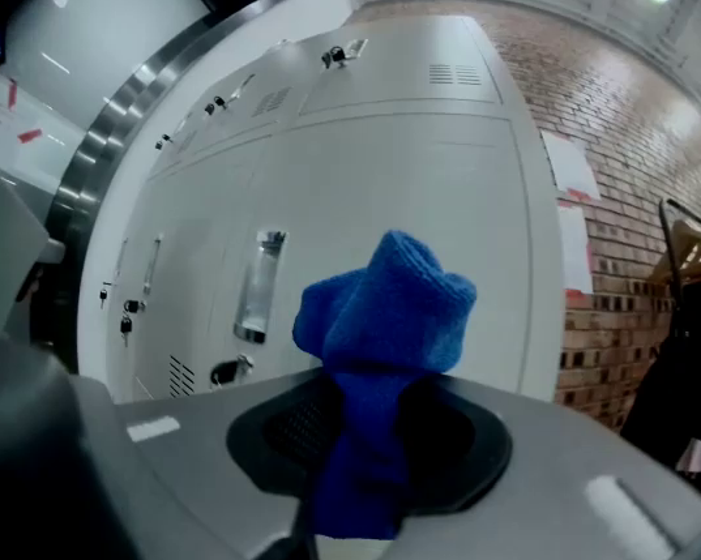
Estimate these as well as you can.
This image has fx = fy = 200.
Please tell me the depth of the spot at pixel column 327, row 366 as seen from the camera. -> 0.090m.
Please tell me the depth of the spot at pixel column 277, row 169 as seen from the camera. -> 0.207m.
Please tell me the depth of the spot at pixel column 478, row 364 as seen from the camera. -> 0.113m.
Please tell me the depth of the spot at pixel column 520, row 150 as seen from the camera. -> 0.122m.
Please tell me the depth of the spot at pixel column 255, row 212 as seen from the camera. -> 0.203m.
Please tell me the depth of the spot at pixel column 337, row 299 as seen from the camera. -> 0.102m.
